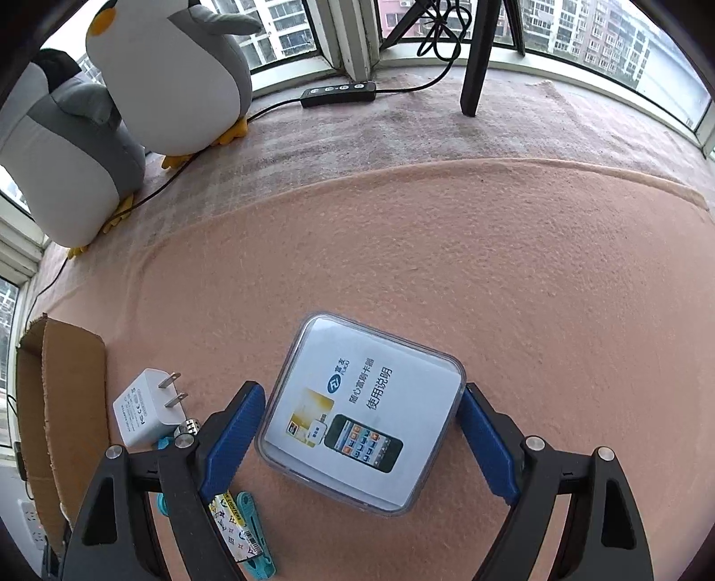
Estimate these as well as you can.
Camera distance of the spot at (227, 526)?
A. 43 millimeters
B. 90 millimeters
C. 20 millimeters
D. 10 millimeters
B
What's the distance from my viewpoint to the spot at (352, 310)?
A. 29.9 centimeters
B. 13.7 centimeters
B
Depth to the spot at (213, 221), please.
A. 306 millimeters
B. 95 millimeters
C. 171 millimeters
C
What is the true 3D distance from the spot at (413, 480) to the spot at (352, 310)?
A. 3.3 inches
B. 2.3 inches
A
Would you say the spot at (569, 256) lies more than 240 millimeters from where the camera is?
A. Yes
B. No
B
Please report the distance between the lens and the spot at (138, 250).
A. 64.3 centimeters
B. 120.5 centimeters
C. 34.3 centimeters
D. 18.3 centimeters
D
